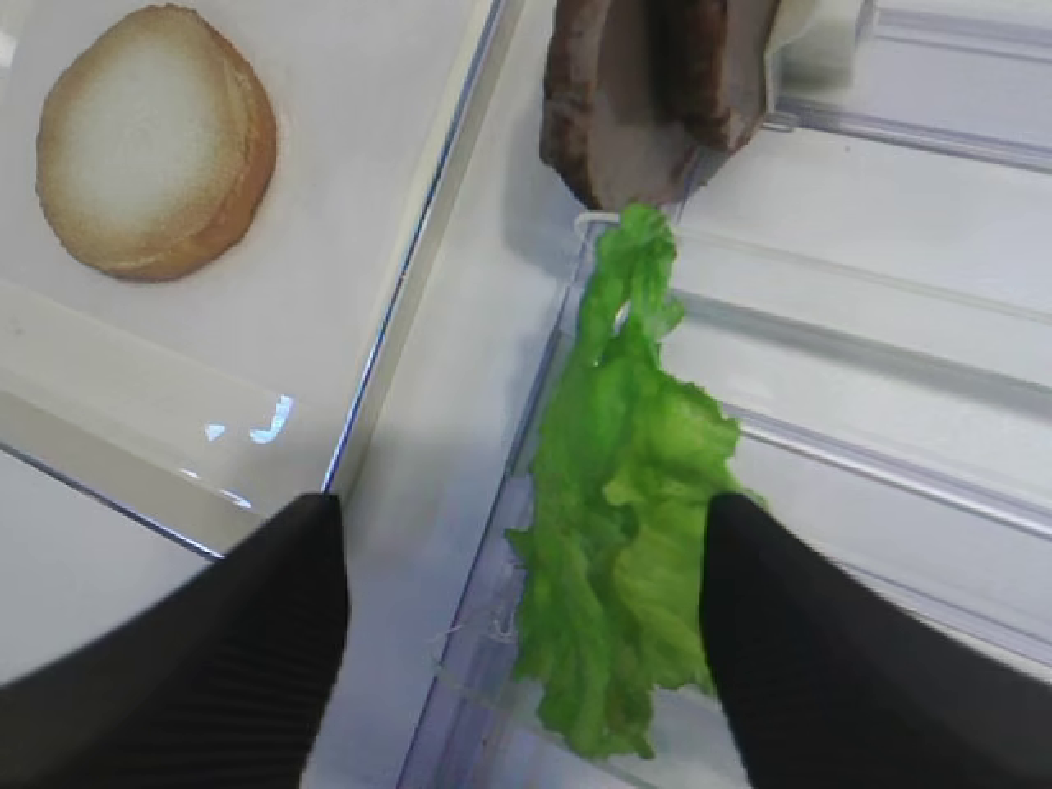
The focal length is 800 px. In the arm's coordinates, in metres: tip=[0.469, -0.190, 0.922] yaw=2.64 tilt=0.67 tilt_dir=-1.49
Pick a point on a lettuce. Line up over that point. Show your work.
Lettuce: pixel (635, 495)
Where the gripper would land: (608, 572)
Error right in the image ≈ 0.009 m
Error up in the image ≈ 0.014 m
Image right, in the arm's axes = (cos(yaw), sin(yaw)) = (cos(2.64), sin(2.64)) = (-0.877, 0.481)
Image up, in the arm's axes = (-sin(yaw), cos(yaw)) = (-0.481, -0.877)
Move = error right × image right + error up × image up = 0.009 × (-0.877, 0.481) + 0.014 × (-0.481, -0.877) = (-0.015, -0.008) m
Target = tip + move = (0.469, -0.190) + (-0.015, -0.008) = (0.454, -0.198) m
Distance to move = √((-0.015)² + (-0.008)²) = 0.017 m
Lined up before the move (within 0.02 m)? 0.017 < 0.02, so yes
